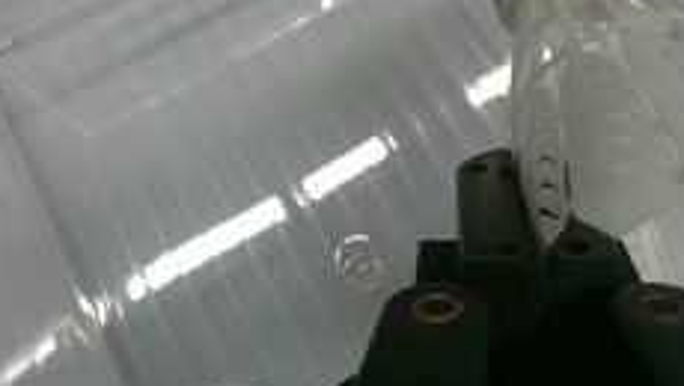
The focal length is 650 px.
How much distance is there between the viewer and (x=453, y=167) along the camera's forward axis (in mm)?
197

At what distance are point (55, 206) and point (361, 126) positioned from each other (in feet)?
0.315

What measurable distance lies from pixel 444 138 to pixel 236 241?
0.070m

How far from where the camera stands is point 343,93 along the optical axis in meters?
0.209

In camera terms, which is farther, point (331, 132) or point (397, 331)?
point (331, 132)

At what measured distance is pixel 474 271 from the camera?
3.19 inches

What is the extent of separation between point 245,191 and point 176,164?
0.077ft

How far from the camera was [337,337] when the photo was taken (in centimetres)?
18.9

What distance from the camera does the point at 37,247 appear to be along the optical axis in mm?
210

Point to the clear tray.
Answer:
[191,126]

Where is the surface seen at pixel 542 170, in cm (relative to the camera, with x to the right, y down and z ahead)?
(3.0, -0.3, 9.2)

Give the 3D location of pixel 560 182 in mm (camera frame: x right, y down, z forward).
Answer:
(32, -2, 90)

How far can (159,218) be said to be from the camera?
8.15 inches

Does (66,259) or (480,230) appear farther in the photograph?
(66,259)

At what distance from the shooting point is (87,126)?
0.718 feet

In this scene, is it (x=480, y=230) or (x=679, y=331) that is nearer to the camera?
(x=679, y=331)

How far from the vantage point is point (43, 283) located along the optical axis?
0.678 ft
